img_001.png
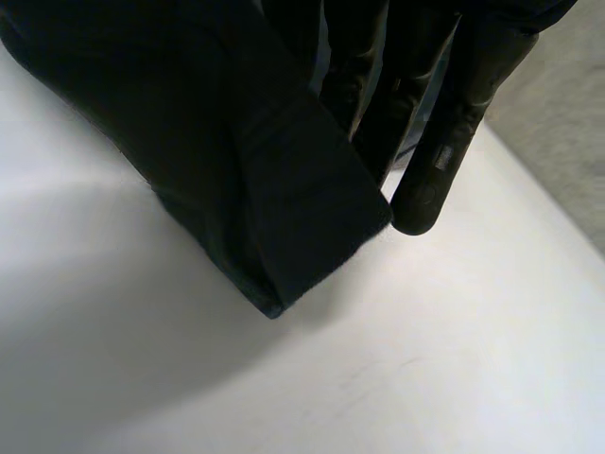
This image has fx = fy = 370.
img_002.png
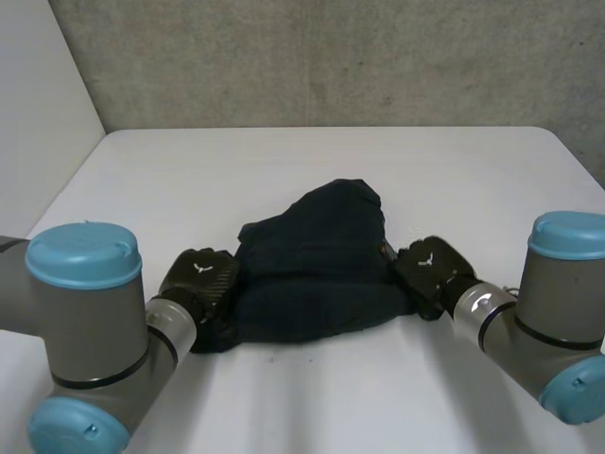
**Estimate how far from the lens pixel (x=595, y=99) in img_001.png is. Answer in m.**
Depth: 0.512 m.

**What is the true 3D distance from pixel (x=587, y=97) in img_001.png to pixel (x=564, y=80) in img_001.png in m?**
Roughly 0.040 m.

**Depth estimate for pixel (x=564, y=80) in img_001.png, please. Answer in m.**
About 0.532 m.

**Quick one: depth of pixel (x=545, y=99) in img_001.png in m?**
Roughly 0.552 m from the viewpoint.

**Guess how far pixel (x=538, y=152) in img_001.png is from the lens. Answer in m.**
Depth: 0.565 m.

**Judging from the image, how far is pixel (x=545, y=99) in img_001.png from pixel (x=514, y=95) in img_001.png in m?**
I get 0.043 m.

